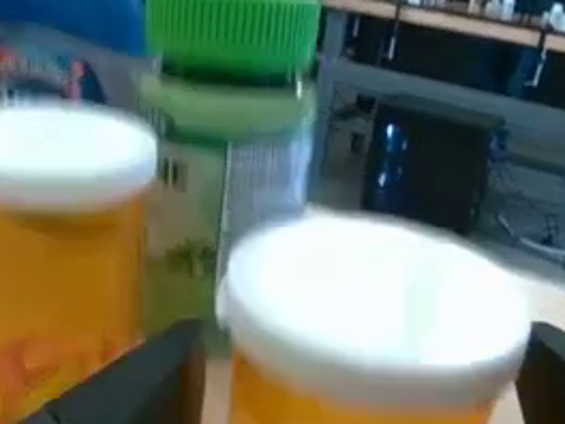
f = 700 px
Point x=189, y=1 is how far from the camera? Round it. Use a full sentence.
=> The image puts point x=189, y=1 at a depth of 16 cm.
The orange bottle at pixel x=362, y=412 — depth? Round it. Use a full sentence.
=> The camera depth at the orange bottle at pixel x=362, y=412 is 9 cm.
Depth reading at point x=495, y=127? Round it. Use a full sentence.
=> From the viewpoint of this photo, point x=495, y=127 is 258 cm away.
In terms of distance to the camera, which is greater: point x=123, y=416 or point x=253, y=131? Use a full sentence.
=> Comparing how far point x=123, y=416 and point x=253, y=131 are from the camera, the farther is point x=253, y=131.
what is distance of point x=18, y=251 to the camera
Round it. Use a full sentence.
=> Point x=18, y=251 has a depth from the camera of 13 cm.
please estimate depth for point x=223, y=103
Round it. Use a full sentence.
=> Seen from the camera, point x=223, y=103 lies at a depth of 17 cm.
